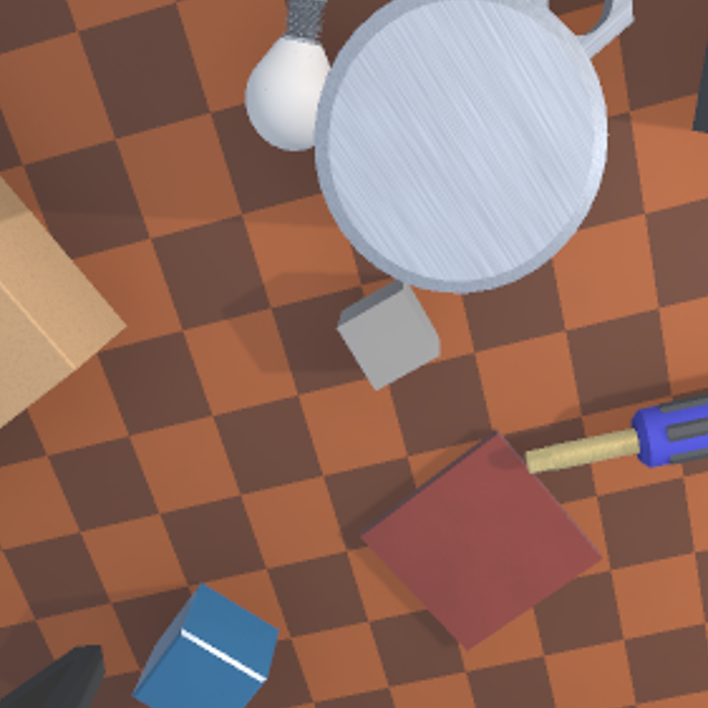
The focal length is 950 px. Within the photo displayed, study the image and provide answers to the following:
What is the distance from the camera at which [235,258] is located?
1.210 feet

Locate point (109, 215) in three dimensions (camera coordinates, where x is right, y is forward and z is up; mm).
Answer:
(-90, 368, 49)

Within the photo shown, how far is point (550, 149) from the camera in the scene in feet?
0.801

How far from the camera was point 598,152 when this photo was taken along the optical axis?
24.5cm

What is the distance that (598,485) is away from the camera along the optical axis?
1.258ft

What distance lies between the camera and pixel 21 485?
40.0cm

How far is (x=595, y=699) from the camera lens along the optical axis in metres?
0.411

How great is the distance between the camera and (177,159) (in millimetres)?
361

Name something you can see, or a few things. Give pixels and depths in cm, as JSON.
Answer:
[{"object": "screwdriver", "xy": [696, 427], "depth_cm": 34.9}, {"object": "tile", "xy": [482, 542], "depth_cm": 38.7}, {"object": "cube", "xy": [389, 333], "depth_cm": 34.5}, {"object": "can", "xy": [459, 137], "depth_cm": 24.5}, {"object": "bulb", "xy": [291, 79], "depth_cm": 32.2}]

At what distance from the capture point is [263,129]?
33.1cm

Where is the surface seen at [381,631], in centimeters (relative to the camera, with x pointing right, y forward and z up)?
(1.2, 40.8, -12.2)
